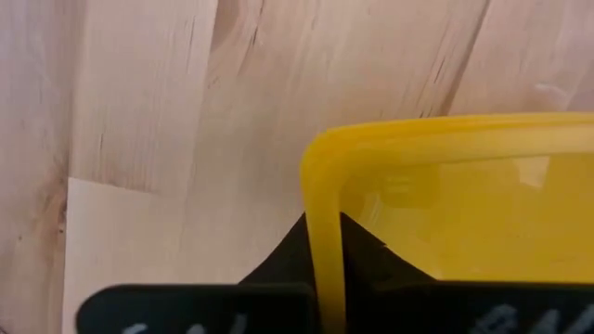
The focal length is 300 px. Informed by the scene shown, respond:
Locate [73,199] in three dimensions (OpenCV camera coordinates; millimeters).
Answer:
(-83, 12, 112)

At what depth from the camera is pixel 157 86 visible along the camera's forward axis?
0.332 feet

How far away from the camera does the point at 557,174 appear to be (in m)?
0.117

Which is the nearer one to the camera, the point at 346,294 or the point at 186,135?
the point at 346,294

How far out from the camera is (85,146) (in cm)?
10.6

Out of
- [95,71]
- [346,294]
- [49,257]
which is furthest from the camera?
[49,257]

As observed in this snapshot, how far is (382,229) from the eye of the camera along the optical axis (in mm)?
122

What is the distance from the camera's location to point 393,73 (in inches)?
4.06

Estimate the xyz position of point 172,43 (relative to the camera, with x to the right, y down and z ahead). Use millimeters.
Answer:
(-40, -40, 97)

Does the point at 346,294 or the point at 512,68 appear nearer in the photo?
the point at 346,294

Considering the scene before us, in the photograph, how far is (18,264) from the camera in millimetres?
120

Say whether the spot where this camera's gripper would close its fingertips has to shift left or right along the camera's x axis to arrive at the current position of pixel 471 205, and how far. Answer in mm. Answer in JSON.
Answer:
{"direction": "right", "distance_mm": 61}

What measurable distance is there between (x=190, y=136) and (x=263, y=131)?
0.026 meters

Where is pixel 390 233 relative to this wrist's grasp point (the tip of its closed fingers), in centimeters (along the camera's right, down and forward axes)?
(2.8, 0.8, 1.3)

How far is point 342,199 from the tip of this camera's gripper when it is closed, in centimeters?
1.1

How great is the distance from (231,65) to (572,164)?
5.26 inches

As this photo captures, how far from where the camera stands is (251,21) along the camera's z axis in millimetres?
96

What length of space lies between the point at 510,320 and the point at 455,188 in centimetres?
9.0

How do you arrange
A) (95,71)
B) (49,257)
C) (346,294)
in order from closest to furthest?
1. (346,294)
2. (95,71)
3. (49,257)

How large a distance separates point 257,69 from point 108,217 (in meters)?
0.081

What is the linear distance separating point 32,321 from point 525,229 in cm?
21.4

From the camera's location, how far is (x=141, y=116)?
0.104 meters

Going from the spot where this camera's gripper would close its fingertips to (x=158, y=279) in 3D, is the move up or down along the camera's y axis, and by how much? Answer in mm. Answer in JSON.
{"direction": "down", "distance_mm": 28}

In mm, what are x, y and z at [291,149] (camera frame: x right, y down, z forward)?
(-1, -6, 110)

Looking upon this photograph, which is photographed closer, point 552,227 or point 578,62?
point 578,62

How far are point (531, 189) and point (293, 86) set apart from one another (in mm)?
103

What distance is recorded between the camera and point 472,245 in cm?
12.7
